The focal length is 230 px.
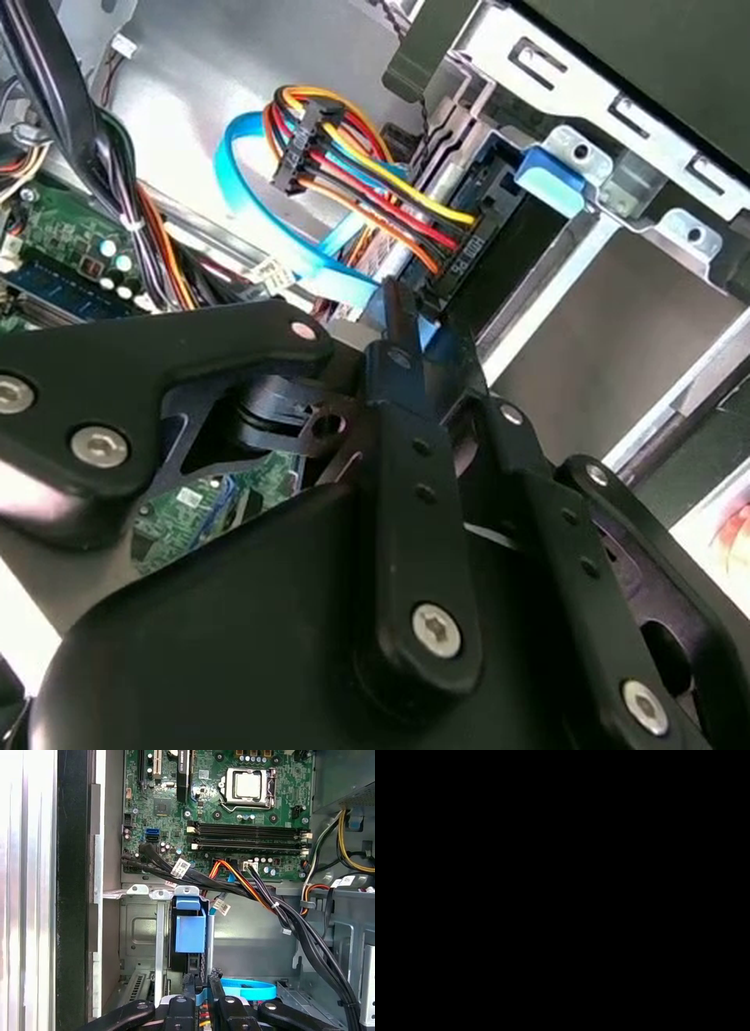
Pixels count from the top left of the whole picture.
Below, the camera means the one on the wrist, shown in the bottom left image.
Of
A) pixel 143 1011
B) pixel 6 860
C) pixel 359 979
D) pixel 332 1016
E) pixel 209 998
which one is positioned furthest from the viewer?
pixel 6 860

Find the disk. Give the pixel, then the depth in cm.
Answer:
(190, 932), 16.6 cm

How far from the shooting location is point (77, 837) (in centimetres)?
14.1

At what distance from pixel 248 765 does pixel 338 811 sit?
13.5 centimetres

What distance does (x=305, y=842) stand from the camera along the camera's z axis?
296mm

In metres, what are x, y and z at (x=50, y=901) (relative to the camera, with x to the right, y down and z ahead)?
(-0.186, 0.011, 0.313)

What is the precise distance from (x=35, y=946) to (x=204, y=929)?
0.890 feet

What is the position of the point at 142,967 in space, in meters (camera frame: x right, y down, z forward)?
(-0.062, 0.104, 0.320)

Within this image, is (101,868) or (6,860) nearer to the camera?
(101,868)

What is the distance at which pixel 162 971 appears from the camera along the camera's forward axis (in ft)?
0.557

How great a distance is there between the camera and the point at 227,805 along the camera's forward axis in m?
0.301

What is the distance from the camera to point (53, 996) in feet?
1.051

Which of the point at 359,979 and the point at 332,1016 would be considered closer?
the point at 359,979

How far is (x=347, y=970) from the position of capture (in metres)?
0.231

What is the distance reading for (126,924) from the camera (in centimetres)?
31.6

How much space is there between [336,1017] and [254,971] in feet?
0.359

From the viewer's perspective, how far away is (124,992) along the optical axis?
261mm

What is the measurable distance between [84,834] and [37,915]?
0.765ft
